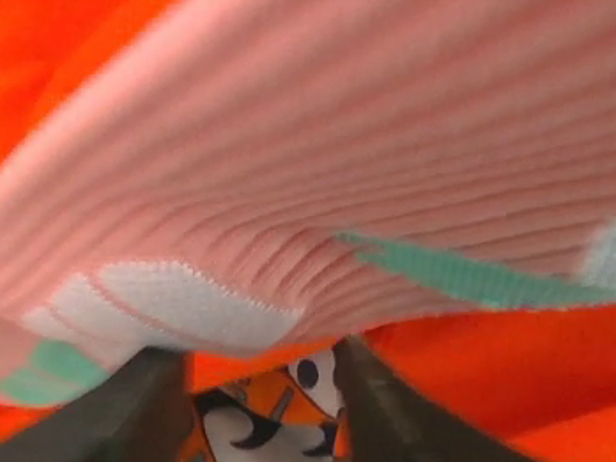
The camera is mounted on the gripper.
Input: Between point column 209, row 115 and point column 69, row 441, how far is it in inches? Answer in JSON.
Output: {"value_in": 1.7}
Input: Tell me which of point column 69, row 441 and point column 381, row 361 sits nearer to the lens. Answer in JSON.
Output: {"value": "point column 69, row 441"}
Input: How far does the camera sit from point column 195, row 123 in inches? Answer in JSON.
Output: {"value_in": 3.2}
Input: Say which is more distant from the camera: point column 266, row 422 or point column 209, row 115. Answer in JSON.
Output: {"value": "point column 266, row 422"}
Input: How much distance separates the camera from point column 190, row 146 in inches? Answer in JSON.
Output: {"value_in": 3.3}
Input: Tell me how far into the scene point column 416, row 328 sits, measured from the camera. [inches] Answer in JSON.
Output: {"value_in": 8.5}
